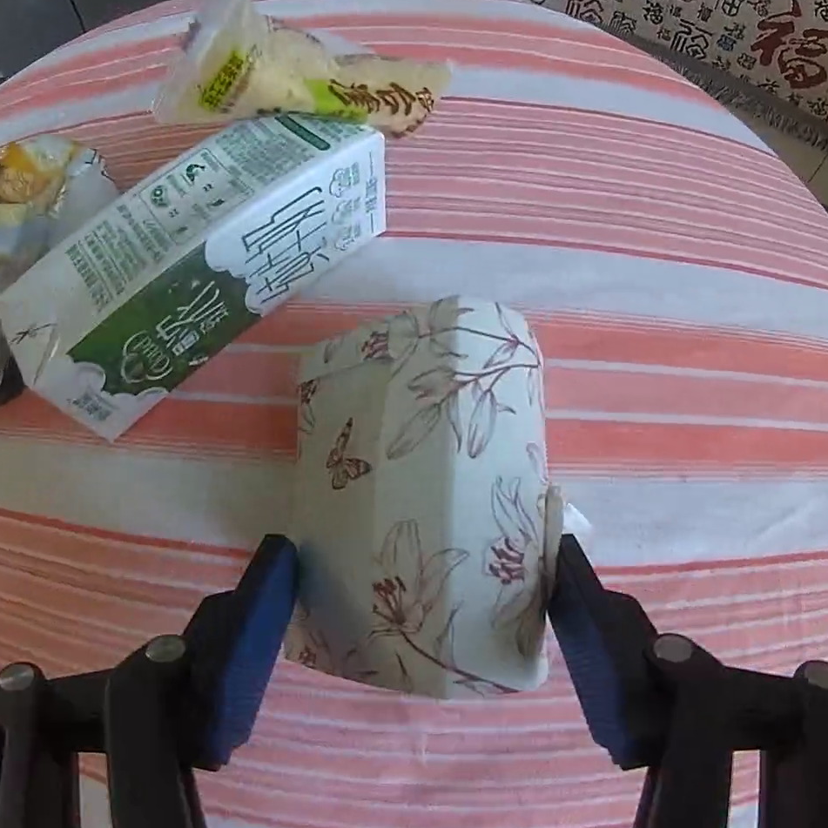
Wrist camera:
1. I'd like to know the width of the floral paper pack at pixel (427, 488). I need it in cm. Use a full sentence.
The floral paper pack at pixel (427, 488) is approximately 5.8 centimeters in width.
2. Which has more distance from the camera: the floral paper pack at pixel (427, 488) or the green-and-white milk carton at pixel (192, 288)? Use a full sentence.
In terms of distance to the camera, between the green-and-white milk carton at pixel (192, 288) and the floral paper pack at pixel (427, 488) the larger belongs to the green-and-white milk carton.
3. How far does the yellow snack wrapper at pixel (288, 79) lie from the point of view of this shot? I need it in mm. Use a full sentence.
The distance between the lens and the yellow snack wrapper at pixel (288, 79) is 109 millimeters.
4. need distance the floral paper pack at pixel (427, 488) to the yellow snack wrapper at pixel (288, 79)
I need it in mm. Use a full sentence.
Between the floral paper pack at pixel (427, 488) and the yellow snack wrapper at pixel (288, 79), the distance is 99 millimeters.
